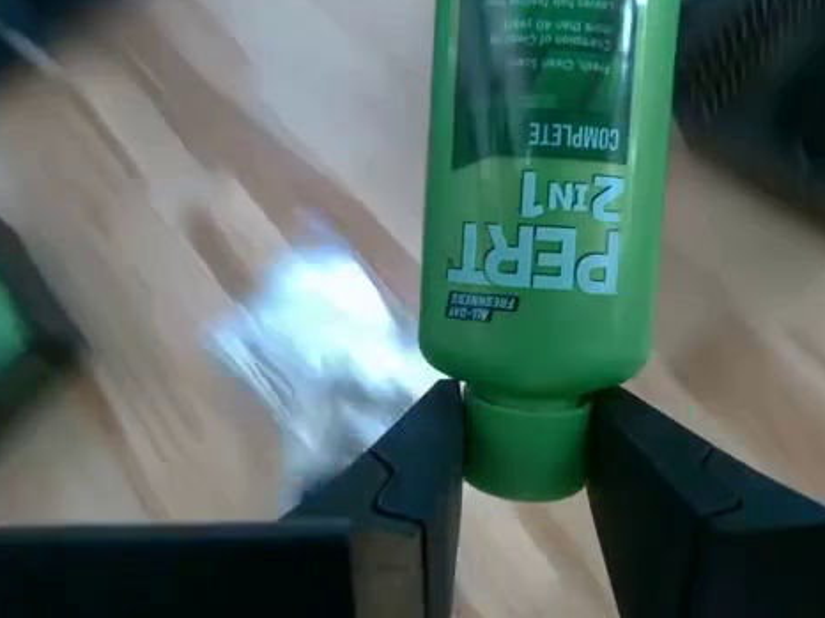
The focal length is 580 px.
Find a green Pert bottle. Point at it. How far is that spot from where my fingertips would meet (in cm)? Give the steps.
Where the fingertips would meet: at (529, 397), depth ≈ 10.9 cm
Green Pert bottle: at (555, 48), depth ≈ 8.3 cm
Ahead = object depth - fingertip depth = 8.3 - 10.9 = -2.6 cm
Right of the fingertips ≈ 0.1 cm
Down from the fingertips ≈ -5.5 cm
Distance = sqrt(ahead^2 + right^2 + down^2) = sqrt((-2.6)^2 + 0.1^2 + (-5.5)^2) = 6.1 cm
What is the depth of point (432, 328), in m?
0.09
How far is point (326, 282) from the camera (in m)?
0.29
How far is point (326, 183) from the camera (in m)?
0.32
